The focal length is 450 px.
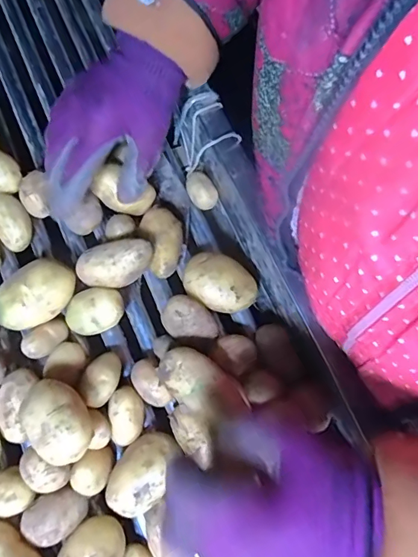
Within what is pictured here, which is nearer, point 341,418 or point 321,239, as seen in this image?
point 321,239

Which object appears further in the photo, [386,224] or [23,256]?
[23,256]

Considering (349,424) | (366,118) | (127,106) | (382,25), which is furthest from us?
(349,424)

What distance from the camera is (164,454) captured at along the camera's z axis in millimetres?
352

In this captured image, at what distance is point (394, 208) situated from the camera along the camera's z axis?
0.211 m

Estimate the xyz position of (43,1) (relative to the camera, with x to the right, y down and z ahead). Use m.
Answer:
(-0.195, -0.326, 0.510)

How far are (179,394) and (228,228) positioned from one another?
0.602 ft

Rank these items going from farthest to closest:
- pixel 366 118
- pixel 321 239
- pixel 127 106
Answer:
1. pixel 127 106
2. pixel 321 239
3. pixel 366 118

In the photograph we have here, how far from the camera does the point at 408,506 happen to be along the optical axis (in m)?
0.217

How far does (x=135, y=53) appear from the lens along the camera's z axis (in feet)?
1.120

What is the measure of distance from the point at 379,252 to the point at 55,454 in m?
0.249

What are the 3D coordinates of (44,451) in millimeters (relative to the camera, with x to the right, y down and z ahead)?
(-117, 122, 309)

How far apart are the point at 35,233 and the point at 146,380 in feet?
0.599

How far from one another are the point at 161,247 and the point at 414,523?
271mm

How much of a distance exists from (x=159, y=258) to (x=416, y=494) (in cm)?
25.7

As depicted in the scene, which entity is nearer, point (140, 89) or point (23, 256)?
point (140, 89)

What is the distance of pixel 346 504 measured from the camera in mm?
222

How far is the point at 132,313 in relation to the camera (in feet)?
1.366

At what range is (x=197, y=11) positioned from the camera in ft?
1.084

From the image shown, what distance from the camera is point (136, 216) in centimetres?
43.2

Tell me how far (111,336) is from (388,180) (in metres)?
0.282

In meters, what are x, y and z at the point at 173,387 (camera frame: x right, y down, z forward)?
(-0.029, 0.085, 0.354)

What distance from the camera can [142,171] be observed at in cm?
36.8
